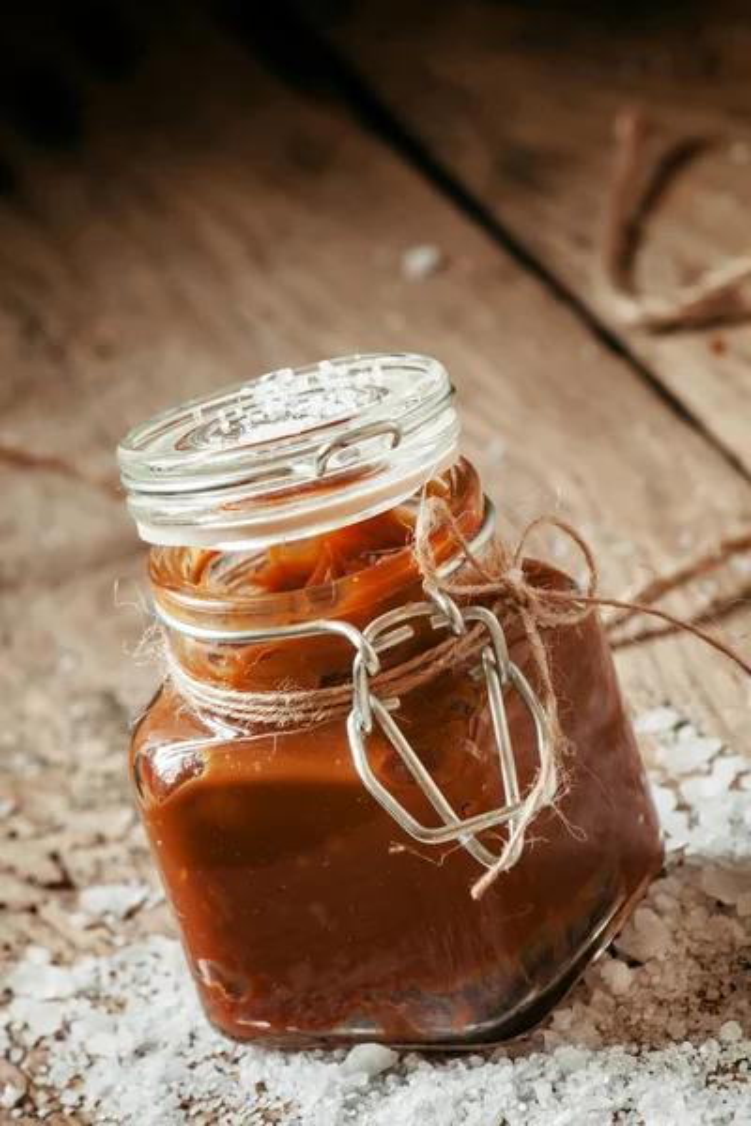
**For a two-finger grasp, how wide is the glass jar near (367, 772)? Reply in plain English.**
Roughly 7.2 centimeters.

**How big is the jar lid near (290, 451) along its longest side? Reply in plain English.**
Around 4.8 centimeters, longest side.

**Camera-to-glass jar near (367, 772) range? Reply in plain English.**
That's 30.5 centimeters.

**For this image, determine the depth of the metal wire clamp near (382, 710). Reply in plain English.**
The camera is 30.6 centimeters from the metal wire clamp near (382, 710).

